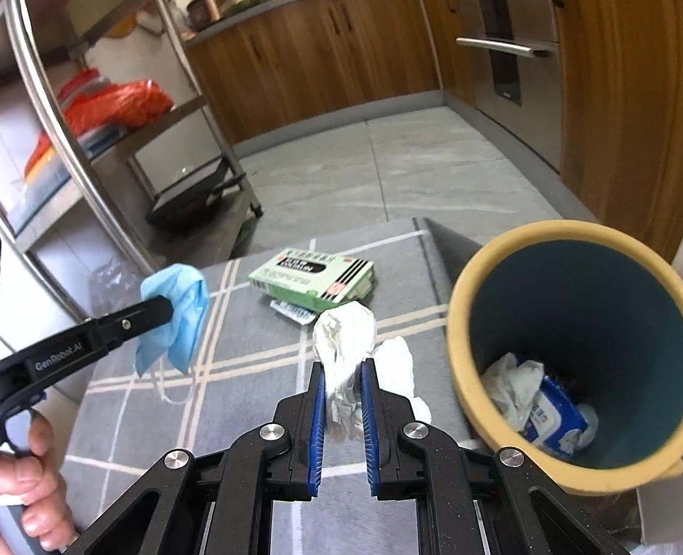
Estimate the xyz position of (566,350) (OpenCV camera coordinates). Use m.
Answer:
(0.301, 0.094, 0.334)

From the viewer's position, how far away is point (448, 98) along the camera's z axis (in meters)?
1.31

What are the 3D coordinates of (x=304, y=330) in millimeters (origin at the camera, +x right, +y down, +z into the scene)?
(-38, 53, 312)

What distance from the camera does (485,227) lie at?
2.250 ft

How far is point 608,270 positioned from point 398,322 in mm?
240

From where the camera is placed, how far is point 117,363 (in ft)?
1.18

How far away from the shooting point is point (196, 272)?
185mm

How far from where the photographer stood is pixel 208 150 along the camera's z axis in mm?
1396

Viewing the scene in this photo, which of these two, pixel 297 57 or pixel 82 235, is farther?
pixel 297 57

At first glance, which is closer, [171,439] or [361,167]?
[171,439]

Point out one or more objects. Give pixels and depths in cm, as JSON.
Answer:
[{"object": "grey checked cloth", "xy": [253, 360], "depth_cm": 30.3}, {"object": "small foil strip", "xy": [290, 309], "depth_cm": 32.2}, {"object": "bin", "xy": [461, 315], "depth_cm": 22.7}, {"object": "crumpled white tissue", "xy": [344, 338], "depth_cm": 12.9}, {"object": "blue-and-white packet", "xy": [553, 411], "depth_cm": 27.6}]

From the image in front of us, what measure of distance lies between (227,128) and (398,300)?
1640mm

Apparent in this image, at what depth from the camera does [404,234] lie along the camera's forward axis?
36.8 centimetres

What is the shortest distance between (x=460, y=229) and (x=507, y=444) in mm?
622

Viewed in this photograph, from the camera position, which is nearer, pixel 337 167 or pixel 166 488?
pixel 166 488

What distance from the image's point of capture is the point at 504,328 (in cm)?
32.4

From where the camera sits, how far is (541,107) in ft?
1.81

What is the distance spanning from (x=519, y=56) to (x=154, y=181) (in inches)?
47.40
